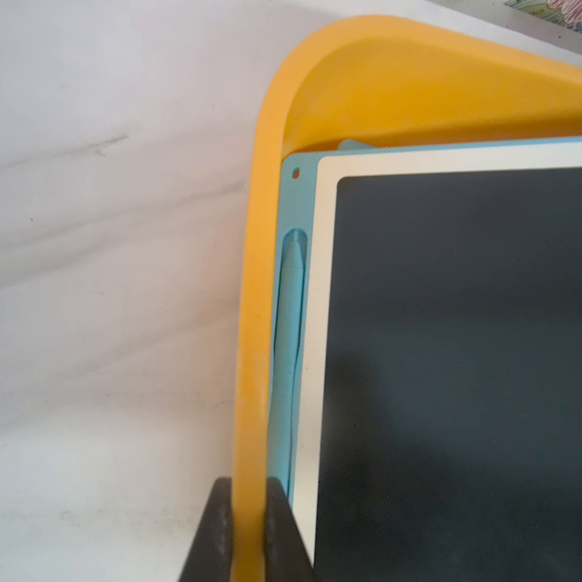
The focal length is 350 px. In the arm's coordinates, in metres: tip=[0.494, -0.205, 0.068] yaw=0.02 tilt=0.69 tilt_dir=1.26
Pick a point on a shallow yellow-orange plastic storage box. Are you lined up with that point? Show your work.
Shallow yellow-orange plastic storage box: at (383, 80)
Going straight down, the gripper lands at: (216, 453)
Offset right in the picture: about 0.046 m
Offset up in the picture: about 0.125 m
Picture right, in the arm's axes = (cos(yaw), sin(yaw)) = (cos(0.02), sin(0.02)) = (1.000, 0.020)
Picture up, in the arm's axes = (-sin(yaw), cos(yaw)) = (-0.020, 1.000)
Move = offset right * picture right + offset up * picture up = 0.046 * (1.000, 0.020) + 0.125 * (-0.020, 1.000) = (0.043, 0.126) m
New position = tip + move = (0.494, -0.205) + (0.043, 0.126) = (0.537, -0.079) m
Distance to move = sqrt(0.043^2 + 0.126^2) = 0.133 m
Lined up (within 0.02 m)? 0.133 >= 0.02, so no
